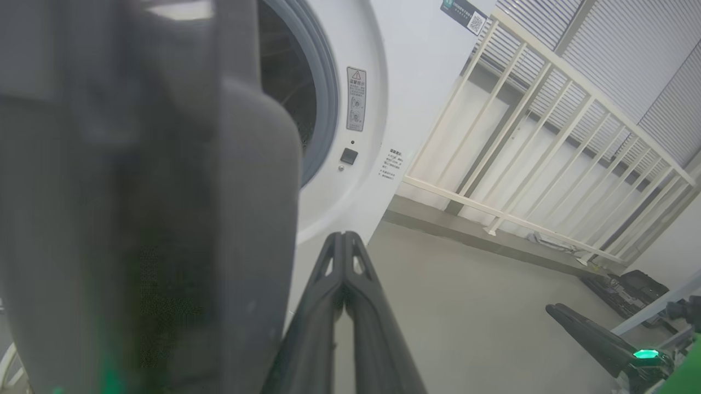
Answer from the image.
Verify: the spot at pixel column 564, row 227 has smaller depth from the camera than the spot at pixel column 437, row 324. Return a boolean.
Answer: False
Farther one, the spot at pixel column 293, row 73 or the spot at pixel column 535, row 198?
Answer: The spot at pixel column 535, row 198
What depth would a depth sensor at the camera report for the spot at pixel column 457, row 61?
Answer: Approx. 334 mm
